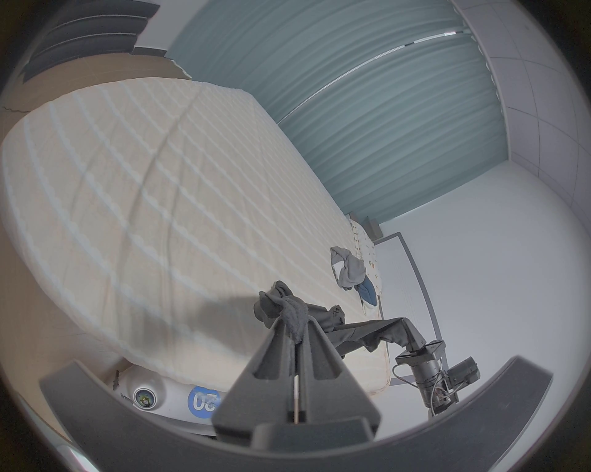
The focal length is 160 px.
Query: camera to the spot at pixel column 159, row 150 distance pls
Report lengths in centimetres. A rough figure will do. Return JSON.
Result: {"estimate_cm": 27}
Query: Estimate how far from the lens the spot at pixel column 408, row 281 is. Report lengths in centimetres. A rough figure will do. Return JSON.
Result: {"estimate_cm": 123}
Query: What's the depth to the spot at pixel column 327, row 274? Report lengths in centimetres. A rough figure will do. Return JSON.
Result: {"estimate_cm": 70}
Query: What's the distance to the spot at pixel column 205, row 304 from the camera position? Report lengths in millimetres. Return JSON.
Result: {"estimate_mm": 248}
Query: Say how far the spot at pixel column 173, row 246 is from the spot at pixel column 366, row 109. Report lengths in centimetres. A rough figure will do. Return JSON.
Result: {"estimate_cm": 171}
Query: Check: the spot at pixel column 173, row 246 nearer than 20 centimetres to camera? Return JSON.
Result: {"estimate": false}
